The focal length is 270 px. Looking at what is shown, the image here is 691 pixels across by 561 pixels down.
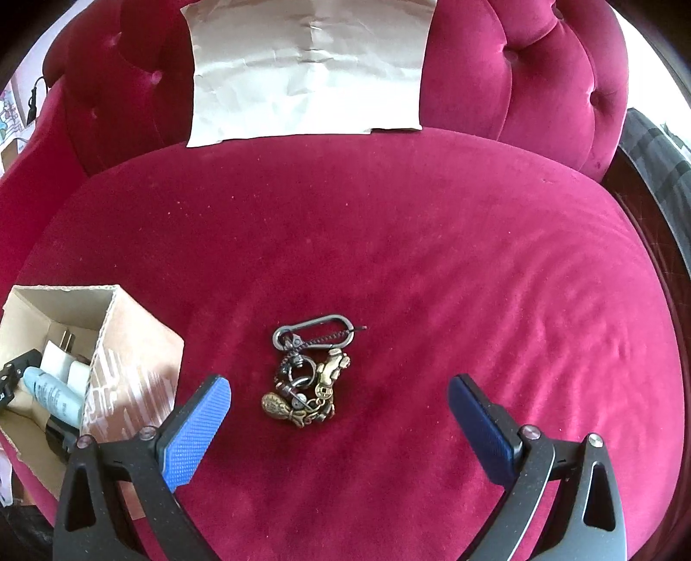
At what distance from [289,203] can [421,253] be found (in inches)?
4.23

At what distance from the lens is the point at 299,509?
10.1cm

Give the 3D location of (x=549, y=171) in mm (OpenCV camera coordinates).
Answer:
(255, -154, 221)

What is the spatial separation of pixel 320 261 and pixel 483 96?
12.18 inches

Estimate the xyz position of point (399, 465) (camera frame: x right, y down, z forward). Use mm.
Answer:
(29, 84, 111)

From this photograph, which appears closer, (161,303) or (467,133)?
(161,303)

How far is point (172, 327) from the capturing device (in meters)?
0.150

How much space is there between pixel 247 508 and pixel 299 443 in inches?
2.00

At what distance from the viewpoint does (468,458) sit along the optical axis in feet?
0.357

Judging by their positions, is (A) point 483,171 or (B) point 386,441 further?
(A) point 483,171

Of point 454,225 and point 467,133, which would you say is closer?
point 454,225

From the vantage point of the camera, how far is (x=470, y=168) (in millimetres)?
214

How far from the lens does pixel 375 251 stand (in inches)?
6.70

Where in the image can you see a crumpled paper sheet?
(306,69)

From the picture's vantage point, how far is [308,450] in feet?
0.382

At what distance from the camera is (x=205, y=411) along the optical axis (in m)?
0.086

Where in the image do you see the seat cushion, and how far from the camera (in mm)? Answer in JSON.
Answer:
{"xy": [432, 258], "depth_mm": 165}

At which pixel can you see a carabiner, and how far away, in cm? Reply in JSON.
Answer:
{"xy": [280, 333], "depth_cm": 14.5}

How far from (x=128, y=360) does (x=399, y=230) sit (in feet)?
0.593

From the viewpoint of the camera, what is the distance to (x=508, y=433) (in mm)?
64
